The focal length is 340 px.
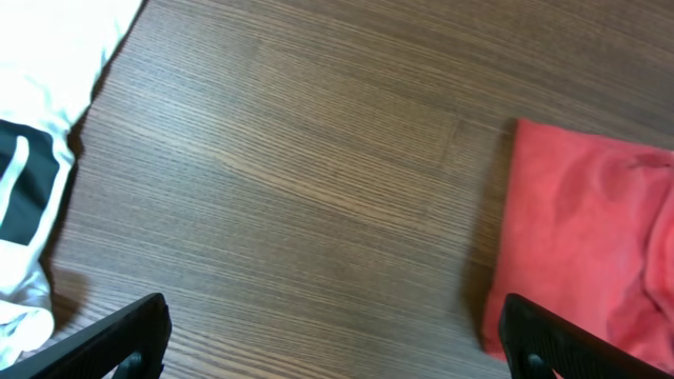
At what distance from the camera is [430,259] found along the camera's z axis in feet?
0.884

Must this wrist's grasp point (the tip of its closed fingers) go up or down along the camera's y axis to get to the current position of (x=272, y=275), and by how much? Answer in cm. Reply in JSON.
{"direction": "down", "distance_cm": 3.0}

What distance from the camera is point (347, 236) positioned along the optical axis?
26.2 cm

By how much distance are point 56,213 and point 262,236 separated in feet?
0.466

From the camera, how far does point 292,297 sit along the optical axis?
25.9 centimetres

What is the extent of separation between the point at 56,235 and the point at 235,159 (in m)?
0.137

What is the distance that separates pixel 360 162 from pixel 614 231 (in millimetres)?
214

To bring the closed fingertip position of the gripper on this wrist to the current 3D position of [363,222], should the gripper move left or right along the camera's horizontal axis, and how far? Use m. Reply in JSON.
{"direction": "right", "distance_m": 0.021}

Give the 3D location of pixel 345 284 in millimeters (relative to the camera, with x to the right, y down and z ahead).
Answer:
(6, 73, 263)

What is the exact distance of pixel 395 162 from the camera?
265 mm

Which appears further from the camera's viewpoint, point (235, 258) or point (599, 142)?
point (599, 142)

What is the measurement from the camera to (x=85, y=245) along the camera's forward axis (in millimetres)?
244

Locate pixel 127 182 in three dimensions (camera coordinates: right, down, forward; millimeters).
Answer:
(-152, -5, 246)

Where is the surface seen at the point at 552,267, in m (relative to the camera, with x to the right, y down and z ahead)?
(0.169, 0.061, 0.266)

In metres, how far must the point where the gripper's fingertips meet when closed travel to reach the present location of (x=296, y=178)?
0.170

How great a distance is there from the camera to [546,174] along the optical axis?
10.74 inches

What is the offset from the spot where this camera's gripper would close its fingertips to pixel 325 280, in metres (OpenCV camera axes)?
(-0.008, 0.035, 0.166)

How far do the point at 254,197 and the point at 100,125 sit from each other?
0.120 metres

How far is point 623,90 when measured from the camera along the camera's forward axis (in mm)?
283

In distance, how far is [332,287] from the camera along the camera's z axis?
0.262 meters

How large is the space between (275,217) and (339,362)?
12.4 cm

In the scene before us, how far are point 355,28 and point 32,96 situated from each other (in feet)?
0.752

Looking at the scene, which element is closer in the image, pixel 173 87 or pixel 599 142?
pixel 173 87

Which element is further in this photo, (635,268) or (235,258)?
(635,268)

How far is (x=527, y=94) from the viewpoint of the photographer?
0.900 feet
